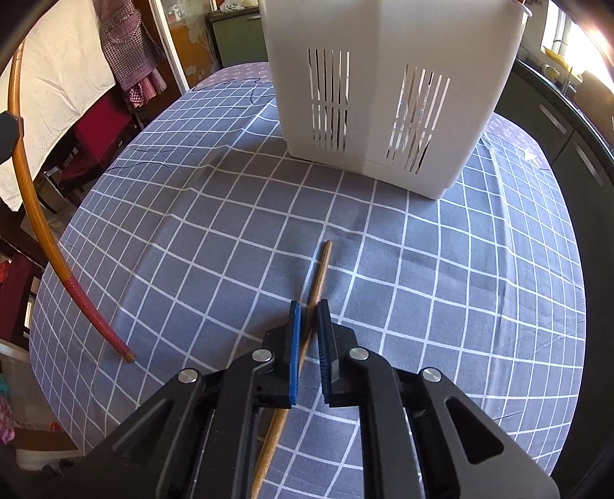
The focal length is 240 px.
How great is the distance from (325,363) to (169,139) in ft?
0.931

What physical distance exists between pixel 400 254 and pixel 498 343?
9.4 centimetres

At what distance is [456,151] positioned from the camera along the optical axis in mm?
112

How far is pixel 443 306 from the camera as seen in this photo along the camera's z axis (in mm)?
124

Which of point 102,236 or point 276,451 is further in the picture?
point 102,236

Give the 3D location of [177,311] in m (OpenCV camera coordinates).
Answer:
(-0.082, 0.037, 0.133)

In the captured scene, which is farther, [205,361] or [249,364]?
[205,361]

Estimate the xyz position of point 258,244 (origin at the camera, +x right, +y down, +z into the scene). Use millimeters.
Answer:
(-30, -6, 150)

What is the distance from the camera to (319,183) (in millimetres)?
170

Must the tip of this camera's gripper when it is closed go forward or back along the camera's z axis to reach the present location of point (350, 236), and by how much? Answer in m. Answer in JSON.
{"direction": "forward", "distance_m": 0.019}

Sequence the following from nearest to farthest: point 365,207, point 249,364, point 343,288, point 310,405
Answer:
point 249,364
point 310,405
point 343,288
point 365,207

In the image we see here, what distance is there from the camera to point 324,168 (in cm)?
17.7

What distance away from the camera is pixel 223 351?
0.122 meters

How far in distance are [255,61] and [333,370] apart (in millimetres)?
1746

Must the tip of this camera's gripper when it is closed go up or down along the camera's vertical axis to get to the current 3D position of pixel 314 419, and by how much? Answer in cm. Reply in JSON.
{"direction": "down", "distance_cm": 5.1}

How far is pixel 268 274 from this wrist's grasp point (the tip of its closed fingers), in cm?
3.5

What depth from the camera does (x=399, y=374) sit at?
0.238ft

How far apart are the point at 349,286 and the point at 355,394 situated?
0.073 m

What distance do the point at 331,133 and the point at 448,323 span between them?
144 mm

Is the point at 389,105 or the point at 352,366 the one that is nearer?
the point at 352,366

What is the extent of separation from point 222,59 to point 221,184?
1625 mm

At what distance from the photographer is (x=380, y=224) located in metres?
0.151

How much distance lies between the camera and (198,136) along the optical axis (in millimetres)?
216

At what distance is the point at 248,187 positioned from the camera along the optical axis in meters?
0.173

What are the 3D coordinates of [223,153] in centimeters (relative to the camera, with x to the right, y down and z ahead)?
(-7.4, -9.1, 19.4)

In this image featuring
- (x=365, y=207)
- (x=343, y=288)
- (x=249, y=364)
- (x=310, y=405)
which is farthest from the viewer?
(x=365, y=207)

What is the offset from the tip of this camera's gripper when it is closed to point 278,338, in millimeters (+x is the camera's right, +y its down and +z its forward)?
(-12, -1, -35)
